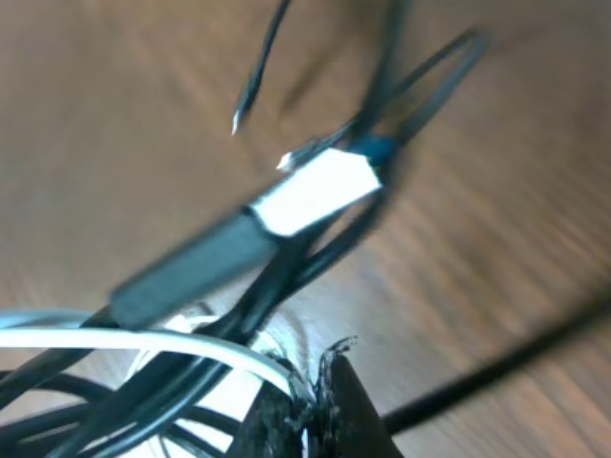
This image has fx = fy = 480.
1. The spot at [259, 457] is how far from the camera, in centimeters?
The spot at [259, 457] sits about 6.2 centimeters away.
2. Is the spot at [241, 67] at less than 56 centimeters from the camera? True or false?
True.
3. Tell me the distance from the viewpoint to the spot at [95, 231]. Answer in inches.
Close to 12.4 inches.
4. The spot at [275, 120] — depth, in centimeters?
Its depth is about 28.9 centimeters.
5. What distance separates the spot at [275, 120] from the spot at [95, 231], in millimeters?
The distance is about 141 millimeters.
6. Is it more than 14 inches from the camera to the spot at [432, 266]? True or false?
False.
